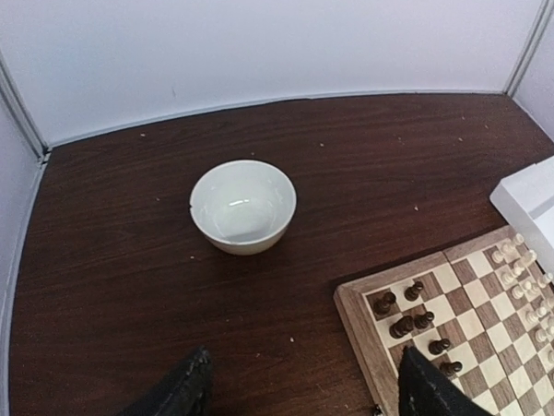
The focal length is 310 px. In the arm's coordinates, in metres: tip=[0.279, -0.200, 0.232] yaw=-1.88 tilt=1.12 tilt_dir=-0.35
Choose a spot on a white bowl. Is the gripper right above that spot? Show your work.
White bowl: at (244, 199)
Where the gripper would land: (288, 402)
Error right in the picture ~ -0.063 m
Error up in the picture ~ 0.229 m
Picture right, in the arm's axes = (cos(yaw), sin(yaw)) = (cos(-1.88), sin(-1.88)) = (-0.304, -0.953)
Picture up, in the arm's axes = (-sin(yaw), cos(yaw)) = (0.953, -0.304)
Move = error right * picture right + error up * picture up = -0.063 * (-0.304, -0.953) + 0.229 * (0.953, -0.304) = (0.237, -0.010) m
Target = tip + move = (0.279, -0.200) + (0.237, -0.010) = (0.516, -0.210) m
Length of the move = sqrt(0.237**2 + (-0.010)**2) = 0.237 m
Lined up (within 0.02 m)? 0.237 >= 0.02, so no
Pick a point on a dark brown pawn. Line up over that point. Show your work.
Dark brown pawn: at (382, 305)
Where the gripper would land: (288, 402)
Error right in the picture ~ 0.090 m
Error up in the picture ~ 0.092 m
Picture right, in the arm's axes = (cos(yaw), sin(yaw)) = (cos(-1.88), sin(-1.88)) = (-0.304, -0.953)
Picture up, in the arm's axes = (-sin(yaw), cos(yaw)) = (0.953, -0.304)
Move = error right * picture right + error up * picture up = 0.090 * (-0.304, -0.953) + 0.092 * (0.953, -0.304) = (0.060, -0.114) m
Target = tip + move = (0.279, -0.200) + (0.060, -0.114) = (0.339, -0.314) m
Length of the move = sqrt(0.060**2 + (-0.114)**2) = 0.129 m
Lined up before moving (within 0.02 m)? 0.129 >= 0.02, so no
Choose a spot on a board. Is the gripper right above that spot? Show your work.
Board: at (507, 374)
Where the gripper would land: (288, 402)
Error right in the picture ~ 0.239 m
Error up in the picture ~ 0.003 m
Picture right, in the arm's axes = (cos(yaw), sin(yaw)) = (cos(-1.88), sin(-1.88)) = (-0.304, -0.953)
Picture up, in the arm's axes = (-sin(yaw), cos(yaw)) = (0.953, -0.304)
Move = error right * picture right + error up * picture up = 0.239 * (-0.304, -0.953) + 0.003 * (0.953, -0.304) = (-0.070, -0.229) m
Target = tip + move = (0.279, -0.200) + (-0.070, -0.229) = (0.209, -0.429) m
Length of the move = sqrt((-0.070)**2 + (-0.229)**2) = 0.239 m
Lined up (within 0.02 m)? 0.239 >= 0.02, so no
